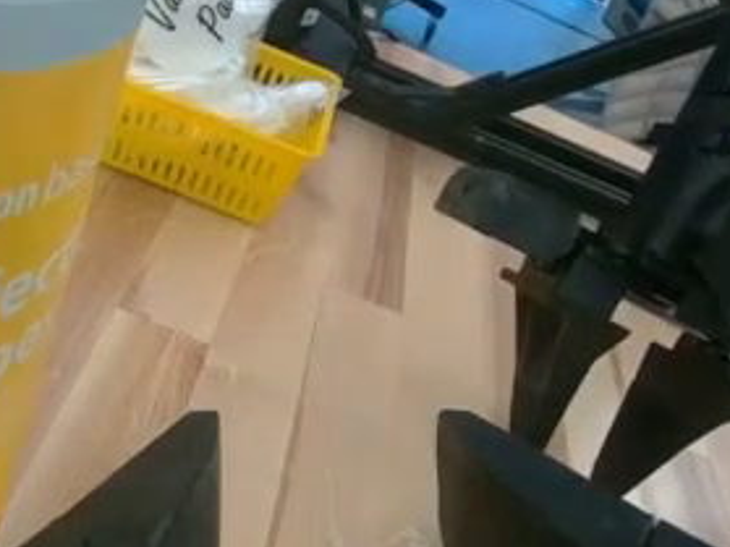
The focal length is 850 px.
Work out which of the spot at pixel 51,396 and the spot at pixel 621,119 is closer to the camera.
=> The spot at pixel 51,396
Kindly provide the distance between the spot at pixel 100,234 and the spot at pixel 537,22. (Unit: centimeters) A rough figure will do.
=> 402cm
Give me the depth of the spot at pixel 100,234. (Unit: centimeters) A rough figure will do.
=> 39cm
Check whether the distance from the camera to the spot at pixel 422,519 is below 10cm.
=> No
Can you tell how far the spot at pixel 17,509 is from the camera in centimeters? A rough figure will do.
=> 26cm
